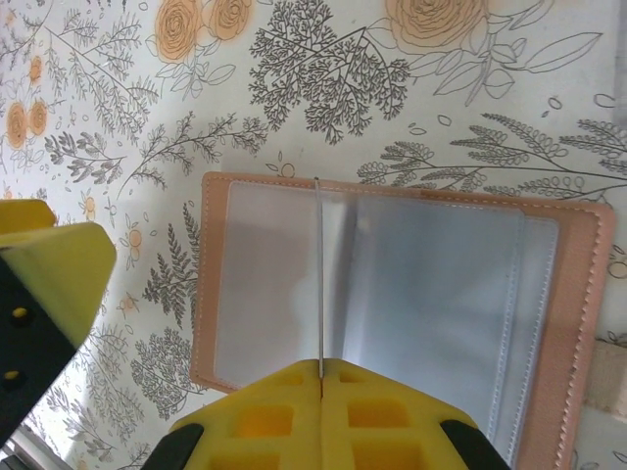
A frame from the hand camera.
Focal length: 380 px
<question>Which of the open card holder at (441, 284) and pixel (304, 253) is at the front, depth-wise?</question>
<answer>The open card holder at (441, 284), I think.</answer>
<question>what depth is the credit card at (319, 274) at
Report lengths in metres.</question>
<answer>Somewhere near 0.162 metres.</answer>
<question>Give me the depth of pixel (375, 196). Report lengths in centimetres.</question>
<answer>Approximately 15.1 centimetres.</answer>
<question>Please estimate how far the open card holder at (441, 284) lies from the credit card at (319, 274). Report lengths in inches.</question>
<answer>Roughly 1.9 inches.</answer>
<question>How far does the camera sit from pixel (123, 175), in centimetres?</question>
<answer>About 24.7 centimetres from the camera.</answer>
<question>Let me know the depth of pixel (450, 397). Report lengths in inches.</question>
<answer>I'd say 5.6 inches.</answer>
